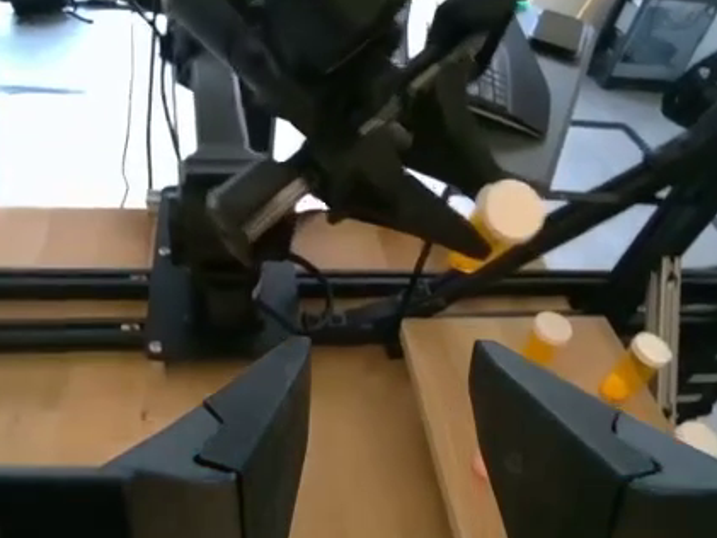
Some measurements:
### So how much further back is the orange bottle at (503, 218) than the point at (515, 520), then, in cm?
The orange bottle at (503, 218) is 15.8 cm farther back.

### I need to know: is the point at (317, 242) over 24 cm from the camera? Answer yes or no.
Yes.

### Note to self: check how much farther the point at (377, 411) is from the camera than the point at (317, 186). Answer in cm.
Something like 18.2 cm.

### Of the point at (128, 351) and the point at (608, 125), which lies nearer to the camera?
The point at (128, 351), by the look of it.

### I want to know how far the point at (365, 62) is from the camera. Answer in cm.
About 24.6 cm from the camera.

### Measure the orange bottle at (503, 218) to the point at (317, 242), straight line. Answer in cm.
Around 33.6 cm, point to point.

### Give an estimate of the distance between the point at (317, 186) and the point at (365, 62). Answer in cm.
It comes to 6.0 cm.

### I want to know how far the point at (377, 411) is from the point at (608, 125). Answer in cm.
Looks like 273.1 cm.

